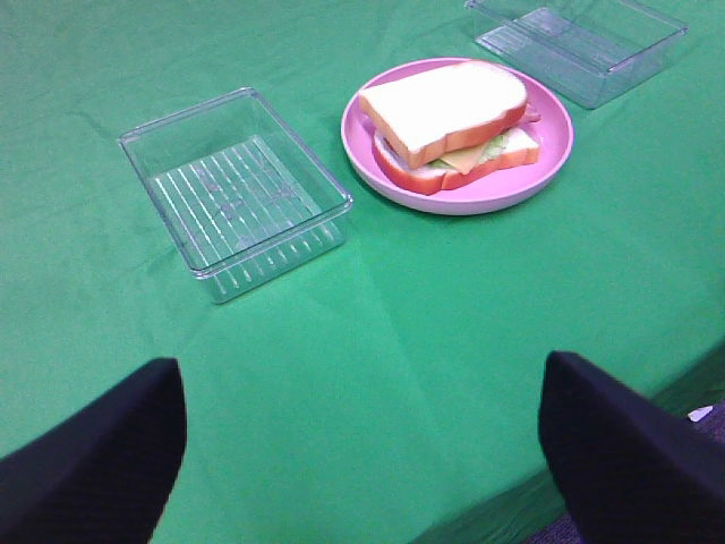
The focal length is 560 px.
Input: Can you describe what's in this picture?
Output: A sandwich sits on a round plate on a green surface, with two clear plastic trays nearby and two dark gripper fingers at the bottom edge.
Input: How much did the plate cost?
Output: Can't tell from the photo.
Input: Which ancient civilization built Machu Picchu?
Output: Machu Picchu was built by the Inca civilization.
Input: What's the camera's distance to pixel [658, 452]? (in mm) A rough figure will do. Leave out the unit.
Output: 79
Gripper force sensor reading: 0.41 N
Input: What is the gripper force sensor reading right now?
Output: The gripper force sensor reads 0.41 N.
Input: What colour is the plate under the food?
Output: The plate is pink.
